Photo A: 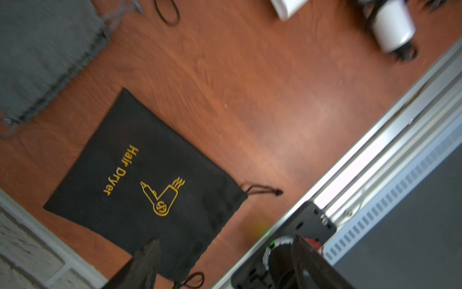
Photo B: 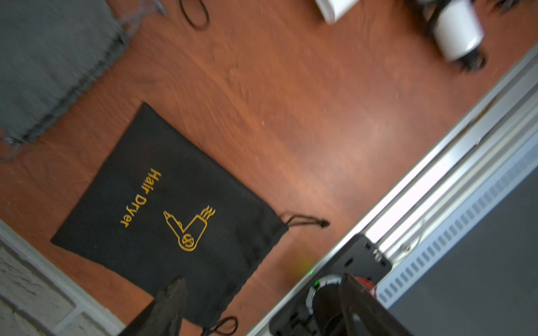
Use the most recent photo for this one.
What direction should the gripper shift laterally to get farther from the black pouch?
right
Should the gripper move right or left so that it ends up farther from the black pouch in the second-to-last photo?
right
